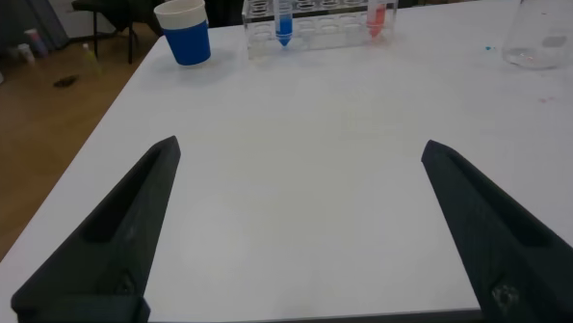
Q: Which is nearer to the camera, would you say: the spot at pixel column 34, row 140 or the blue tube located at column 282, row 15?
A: The blue tube located at column 282, row 15.
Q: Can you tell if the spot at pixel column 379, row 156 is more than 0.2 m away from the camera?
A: yes
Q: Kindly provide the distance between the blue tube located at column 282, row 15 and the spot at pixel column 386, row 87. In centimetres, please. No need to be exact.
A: Straight line: 19 cm.
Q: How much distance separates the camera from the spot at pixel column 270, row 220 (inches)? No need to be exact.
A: Around 11 in.
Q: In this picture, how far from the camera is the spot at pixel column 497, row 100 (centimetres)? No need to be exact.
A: Roughly 38 cm from the viewpoint.
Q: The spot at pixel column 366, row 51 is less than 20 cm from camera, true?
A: no
